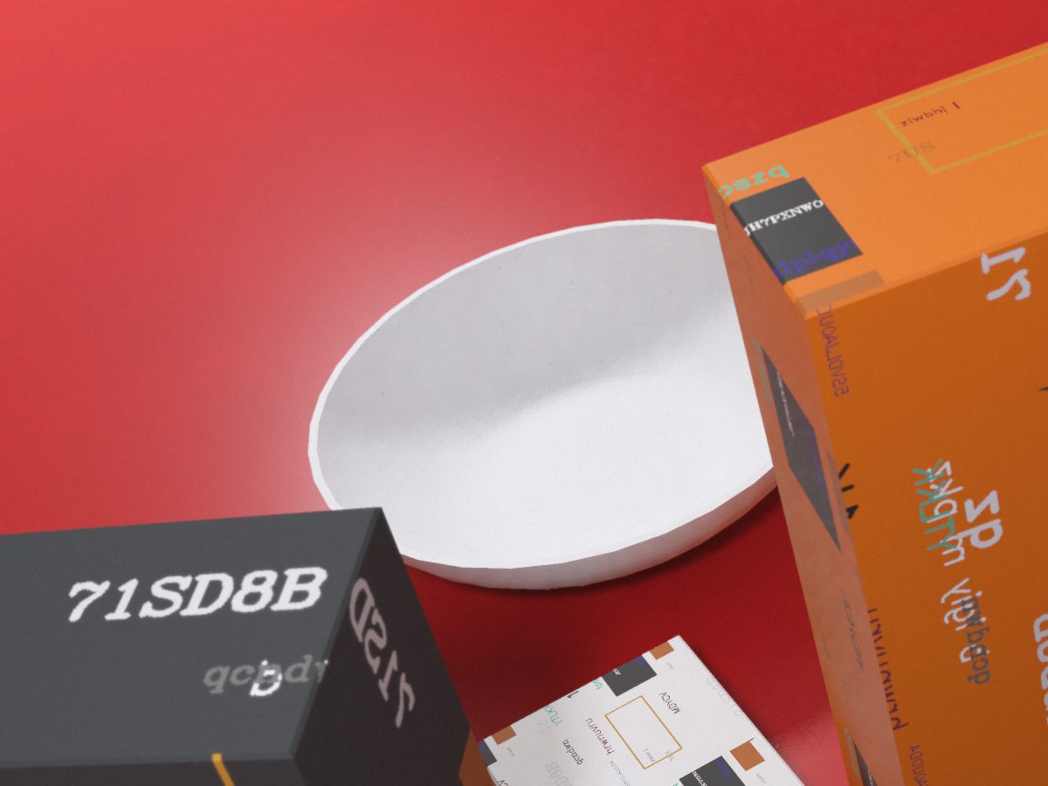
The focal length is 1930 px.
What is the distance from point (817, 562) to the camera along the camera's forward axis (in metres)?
0.441

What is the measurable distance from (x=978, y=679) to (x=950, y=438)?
0.222 feet

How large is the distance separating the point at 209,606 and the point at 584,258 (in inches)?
15.67

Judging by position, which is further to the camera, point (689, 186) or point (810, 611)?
point (689, 186)

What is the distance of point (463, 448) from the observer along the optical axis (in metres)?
0.703

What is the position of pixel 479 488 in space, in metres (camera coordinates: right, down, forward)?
(-0.016, 0.034, 0.686)

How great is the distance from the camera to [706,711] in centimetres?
54.4

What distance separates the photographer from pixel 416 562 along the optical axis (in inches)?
23.86

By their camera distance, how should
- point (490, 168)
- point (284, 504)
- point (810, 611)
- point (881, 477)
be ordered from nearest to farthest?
1. point (881, 477)
2. point (810, 611)
3. point (284, 504)
4. point (490, 168)

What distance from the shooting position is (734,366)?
2.271 feet

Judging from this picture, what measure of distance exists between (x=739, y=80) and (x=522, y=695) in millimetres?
372

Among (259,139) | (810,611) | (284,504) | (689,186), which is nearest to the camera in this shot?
(810,611)

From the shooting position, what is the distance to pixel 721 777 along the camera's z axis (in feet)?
1.718

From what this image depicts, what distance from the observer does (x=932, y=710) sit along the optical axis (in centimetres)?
42.0

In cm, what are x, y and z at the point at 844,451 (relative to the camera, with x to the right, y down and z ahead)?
(6.2, 1.1, 37.4)

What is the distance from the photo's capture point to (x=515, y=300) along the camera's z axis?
731 mm

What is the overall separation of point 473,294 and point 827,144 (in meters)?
0.340

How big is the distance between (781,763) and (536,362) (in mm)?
240

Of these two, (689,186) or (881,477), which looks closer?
(881,477)

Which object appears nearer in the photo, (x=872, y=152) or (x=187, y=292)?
(x=872, y=152)

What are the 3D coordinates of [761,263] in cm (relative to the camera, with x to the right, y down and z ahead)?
(4.7, -2.5, 37.7)

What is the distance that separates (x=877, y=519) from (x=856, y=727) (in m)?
0.104

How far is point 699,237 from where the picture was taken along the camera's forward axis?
0.708m
